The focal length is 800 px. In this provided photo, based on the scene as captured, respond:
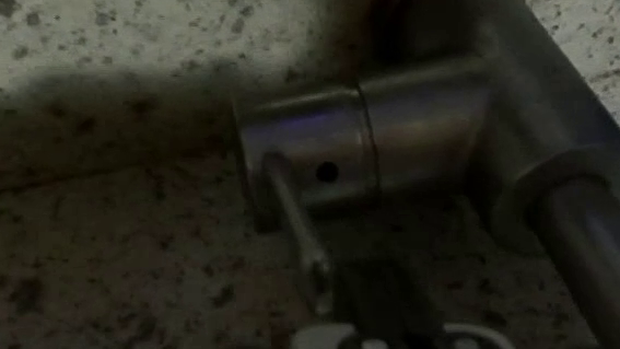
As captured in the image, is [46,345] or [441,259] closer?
[46,345]

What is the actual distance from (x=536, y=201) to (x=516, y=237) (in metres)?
0.014

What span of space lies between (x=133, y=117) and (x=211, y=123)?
1.26 inches

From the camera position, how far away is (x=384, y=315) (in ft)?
0.463

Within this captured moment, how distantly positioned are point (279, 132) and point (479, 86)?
6.4 cm

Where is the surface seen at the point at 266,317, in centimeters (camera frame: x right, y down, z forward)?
(-1.6, 5.0, 27.9)

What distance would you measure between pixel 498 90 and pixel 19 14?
0.163 m

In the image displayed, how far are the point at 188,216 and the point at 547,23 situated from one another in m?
0.163

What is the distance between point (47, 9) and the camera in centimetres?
27.7

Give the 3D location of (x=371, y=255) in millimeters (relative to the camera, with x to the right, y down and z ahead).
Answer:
(22, 30, 297)

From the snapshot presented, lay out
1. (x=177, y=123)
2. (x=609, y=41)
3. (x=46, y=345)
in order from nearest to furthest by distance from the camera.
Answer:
(x=46, y=345), (x=177, y=123), (x=609, y=41)

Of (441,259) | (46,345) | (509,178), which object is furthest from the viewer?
(441,259)

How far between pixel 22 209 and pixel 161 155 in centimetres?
6.1

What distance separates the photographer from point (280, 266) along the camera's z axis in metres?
0.296

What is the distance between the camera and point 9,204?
0.321 meters

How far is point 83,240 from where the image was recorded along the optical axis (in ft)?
1.005

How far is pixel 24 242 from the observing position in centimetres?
30.6

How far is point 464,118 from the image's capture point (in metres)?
0.255

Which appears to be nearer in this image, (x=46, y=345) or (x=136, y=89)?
(x=46, y=345)

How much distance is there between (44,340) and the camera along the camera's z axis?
0.899ft

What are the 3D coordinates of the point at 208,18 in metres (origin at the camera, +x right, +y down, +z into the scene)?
(-0.038, -0.057, 0.296)

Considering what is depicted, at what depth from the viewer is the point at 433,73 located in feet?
0.860

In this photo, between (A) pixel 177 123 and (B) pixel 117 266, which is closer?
(B) pixel 117 266
